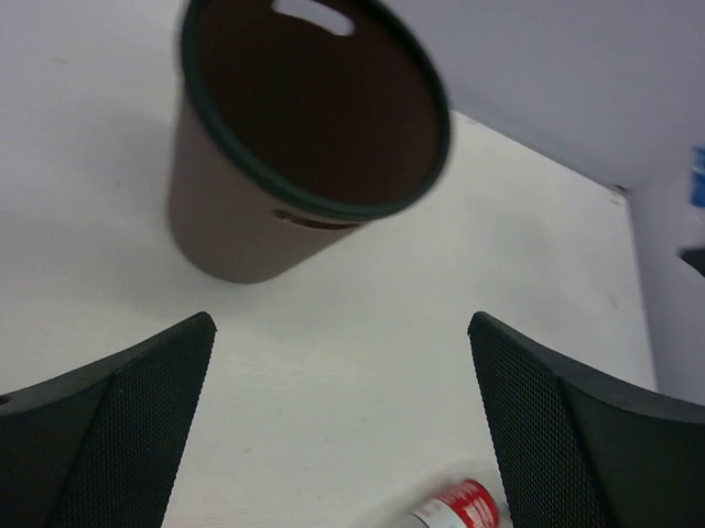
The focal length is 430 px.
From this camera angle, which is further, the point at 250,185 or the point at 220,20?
the point at 220,20

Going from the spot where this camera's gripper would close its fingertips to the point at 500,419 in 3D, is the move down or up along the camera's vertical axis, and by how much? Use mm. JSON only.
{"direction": "down", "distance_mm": 19}

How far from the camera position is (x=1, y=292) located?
360 mm

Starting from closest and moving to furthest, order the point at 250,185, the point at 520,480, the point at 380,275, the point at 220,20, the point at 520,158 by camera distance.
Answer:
the point at 520,480 → the point at 250,185 → the point at 220,20 → the point at 380,275 → the point at 520,158

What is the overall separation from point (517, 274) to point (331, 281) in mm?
330

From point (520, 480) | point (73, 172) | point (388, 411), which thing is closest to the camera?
point (520, 480)

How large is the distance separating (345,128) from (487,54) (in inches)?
16.61

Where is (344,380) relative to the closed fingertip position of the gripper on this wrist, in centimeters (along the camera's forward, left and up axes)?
(34.2, 0.9, -10.4)

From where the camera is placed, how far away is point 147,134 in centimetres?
45.5

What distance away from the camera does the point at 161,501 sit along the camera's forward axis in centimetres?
11.0

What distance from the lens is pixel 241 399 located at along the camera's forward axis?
1.413 ft

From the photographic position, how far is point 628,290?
2.725 ft

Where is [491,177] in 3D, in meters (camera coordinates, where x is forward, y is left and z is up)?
(0.718, -0.222, 0.150)

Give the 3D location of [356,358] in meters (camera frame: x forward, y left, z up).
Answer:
(0.505, 0.004, -0.107)

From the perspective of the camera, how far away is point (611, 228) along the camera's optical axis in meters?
0.863

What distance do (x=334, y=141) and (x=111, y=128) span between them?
0.249 m

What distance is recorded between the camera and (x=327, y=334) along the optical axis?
49.5 cm

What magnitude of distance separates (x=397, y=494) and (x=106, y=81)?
551 millimetres

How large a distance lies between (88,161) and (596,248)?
2.704 ft

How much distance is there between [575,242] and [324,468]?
1.988ft

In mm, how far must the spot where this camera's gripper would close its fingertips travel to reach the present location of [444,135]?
224

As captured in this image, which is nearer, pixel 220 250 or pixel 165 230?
pixel 220 250

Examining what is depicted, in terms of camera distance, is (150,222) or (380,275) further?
(380,275)

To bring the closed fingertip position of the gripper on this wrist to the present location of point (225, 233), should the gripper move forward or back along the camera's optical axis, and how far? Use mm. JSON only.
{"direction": "forward", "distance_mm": 176}

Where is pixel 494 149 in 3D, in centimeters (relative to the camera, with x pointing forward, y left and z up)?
(74.0, -23.3, 20.5)

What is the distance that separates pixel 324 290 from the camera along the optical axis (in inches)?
20.03

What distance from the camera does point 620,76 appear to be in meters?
0.683
